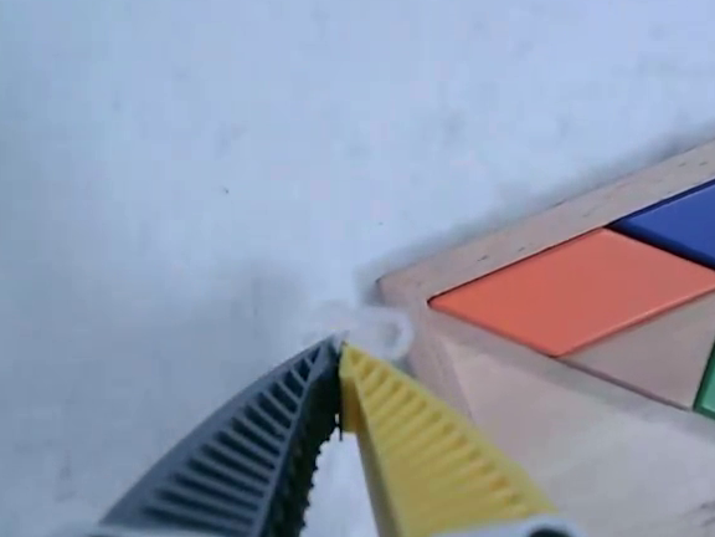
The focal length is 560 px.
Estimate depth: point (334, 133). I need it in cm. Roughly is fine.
Depth: 15 cm.
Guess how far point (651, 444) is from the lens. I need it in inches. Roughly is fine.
Somewhere near 6 in.
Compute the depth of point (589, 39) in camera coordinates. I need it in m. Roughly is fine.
I'd estimate 0.15 m.
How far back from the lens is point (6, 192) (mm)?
Close to 156 mm.
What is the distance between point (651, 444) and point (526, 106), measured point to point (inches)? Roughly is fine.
About 4 in.
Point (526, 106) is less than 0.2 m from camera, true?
yes
